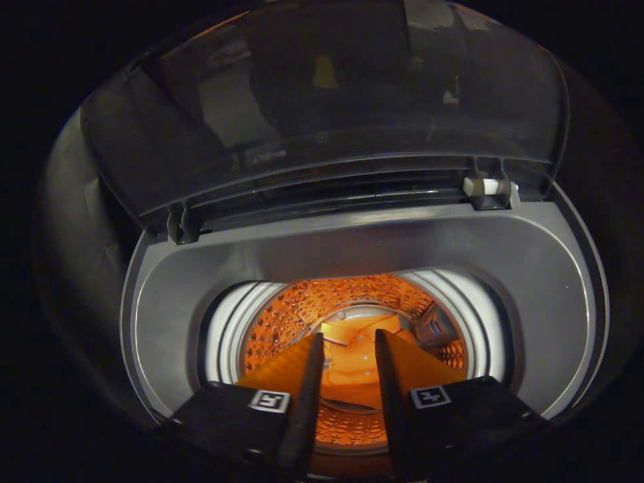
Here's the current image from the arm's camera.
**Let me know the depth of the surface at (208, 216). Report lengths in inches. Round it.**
~7 inches

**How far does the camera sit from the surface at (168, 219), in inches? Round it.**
~6 inches

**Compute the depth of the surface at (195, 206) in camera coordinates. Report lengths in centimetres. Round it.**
~17 centimetres

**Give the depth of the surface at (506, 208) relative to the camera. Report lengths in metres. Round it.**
~0.11 metres

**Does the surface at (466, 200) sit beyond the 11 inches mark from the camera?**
no

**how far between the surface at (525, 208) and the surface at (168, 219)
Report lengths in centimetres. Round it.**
~30 centimetres

